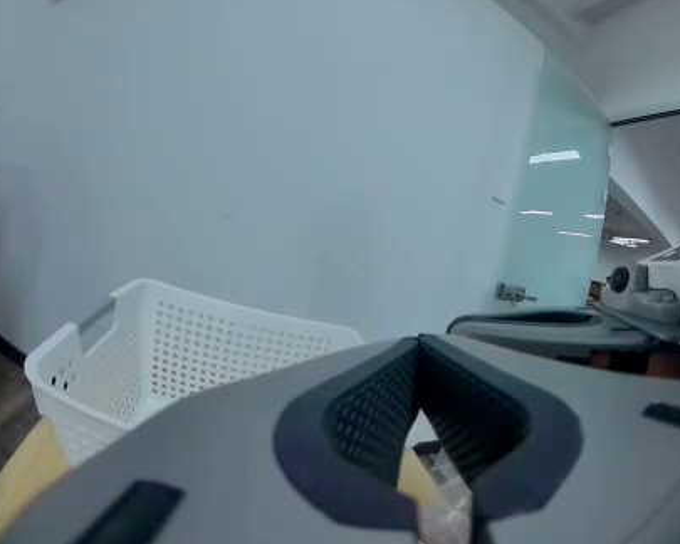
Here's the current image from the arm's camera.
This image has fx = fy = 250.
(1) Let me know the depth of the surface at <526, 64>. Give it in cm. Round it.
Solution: It's roughly 83 cm from the lens.
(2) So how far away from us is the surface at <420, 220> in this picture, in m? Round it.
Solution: Close to 0.96 m.
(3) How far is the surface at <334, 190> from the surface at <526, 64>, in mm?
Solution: roughly 1314 mm
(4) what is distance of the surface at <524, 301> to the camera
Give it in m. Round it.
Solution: Roughly 1.07 m from the viewpoint.
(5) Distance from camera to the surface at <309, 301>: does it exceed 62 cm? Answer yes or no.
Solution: yes
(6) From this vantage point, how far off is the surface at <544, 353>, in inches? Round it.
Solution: Maybe 4 in.
